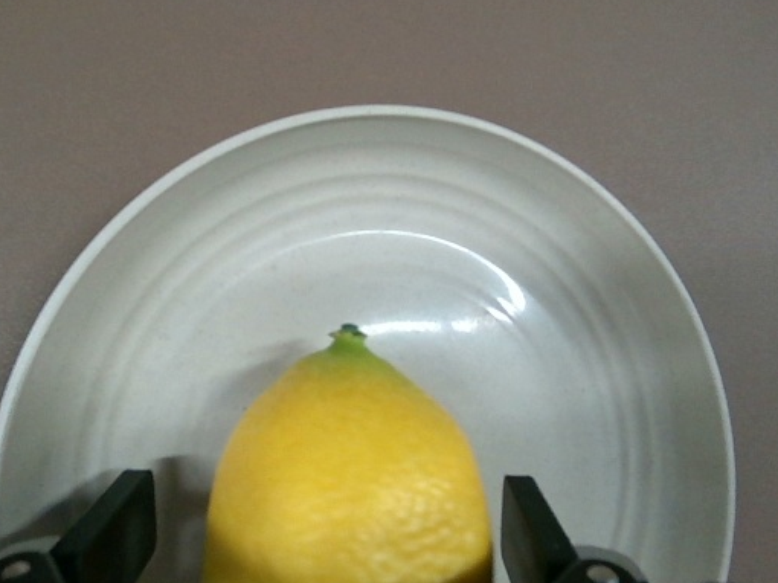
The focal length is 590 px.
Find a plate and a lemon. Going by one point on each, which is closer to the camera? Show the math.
Plate: at (491, 272), depth ≈ 17.7 cm
Lemon: at (350, 525), depth ≈ 10.8 cm
Compare the depths: 10.8 < 17.7
Closer: lemon
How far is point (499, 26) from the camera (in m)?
0.199
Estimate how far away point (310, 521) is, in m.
0.109
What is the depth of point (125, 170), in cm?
16.2
